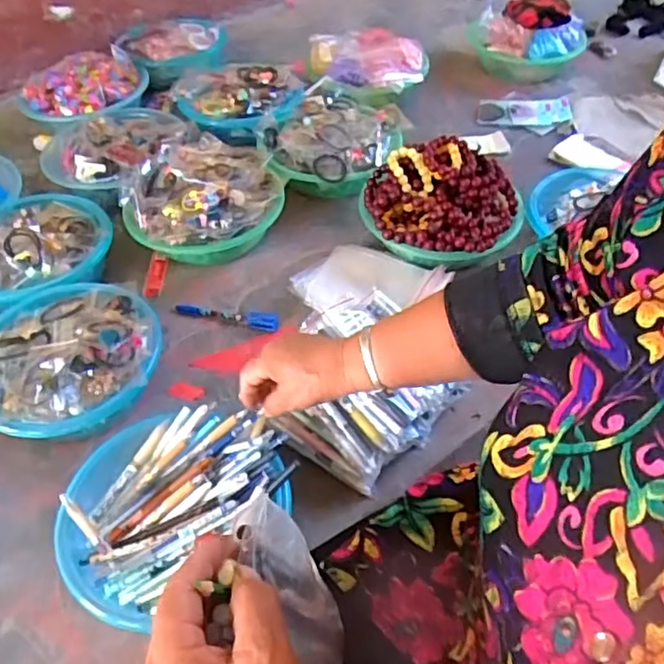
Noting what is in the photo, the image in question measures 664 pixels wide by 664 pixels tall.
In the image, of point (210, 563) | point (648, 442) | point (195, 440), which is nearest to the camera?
point (648, 442)

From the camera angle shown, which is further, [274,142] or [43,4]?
[43,4]

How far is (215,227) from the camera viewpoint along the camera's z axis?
0.89 meters

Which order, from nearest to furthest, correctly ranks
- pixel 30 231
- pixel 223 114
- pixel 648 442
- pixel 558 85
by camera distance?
pixel 648 442, pixel 30 231, pixel 223 114, pixel 558 85

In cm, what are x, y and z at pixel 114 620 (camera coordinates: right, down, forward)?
(-19.7, 26.1, 55.6)

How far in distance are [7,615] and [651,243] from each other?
67.5cm

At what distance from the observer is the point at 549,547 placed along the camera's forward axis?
0.26 m

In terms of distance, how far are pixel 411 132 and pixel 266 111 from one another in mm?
260

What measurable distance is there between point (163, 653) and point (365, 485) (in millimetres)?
453

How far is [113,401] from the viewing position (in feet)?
2.33

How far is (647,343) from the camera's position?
0.803 feet

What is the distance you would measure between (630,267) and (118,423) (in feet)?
2.14

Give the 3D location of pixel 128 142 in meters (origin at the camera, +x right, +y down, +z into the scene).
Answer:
(-0.348, -0.323, 1.079)

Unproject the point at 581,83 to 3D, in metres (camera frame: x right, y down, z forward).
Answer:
(0.524, -0.521, 1.325)

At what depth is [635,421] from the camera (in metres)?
0.23

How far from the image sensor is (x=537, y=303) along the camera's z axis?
0.44 meters

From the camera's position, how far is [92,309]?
78.7cm

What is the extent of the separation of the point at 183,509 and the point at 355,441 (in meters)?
0.19

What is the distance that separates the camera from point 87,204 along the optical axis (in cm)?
98.1

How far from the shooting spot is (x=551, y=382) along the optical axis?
291 mm

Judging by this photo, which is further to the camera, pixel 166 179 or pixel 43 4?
pixel 43 4

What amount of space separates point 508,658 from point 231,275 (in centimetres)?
75.9

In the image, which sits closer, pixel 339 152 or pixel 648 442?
pixel 648 442
